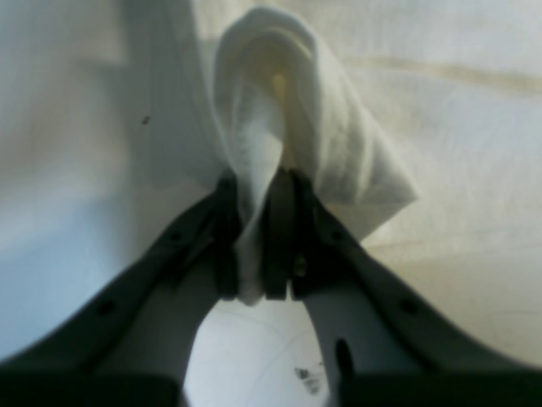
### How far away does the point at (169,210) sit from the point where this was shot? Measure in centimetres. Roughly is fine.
12 centimetres.

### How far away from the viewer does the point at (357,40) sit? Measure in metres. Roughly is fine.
0.14 metres.

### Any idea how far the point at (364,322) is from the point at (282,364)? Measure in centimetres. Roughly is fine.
7 centimetres.

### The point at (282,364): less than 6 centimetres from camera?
No.

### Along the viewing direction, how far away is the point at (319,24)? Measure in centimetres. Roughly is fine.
13 centimetres.

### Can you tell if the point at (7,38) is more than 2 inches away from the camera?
Yes.

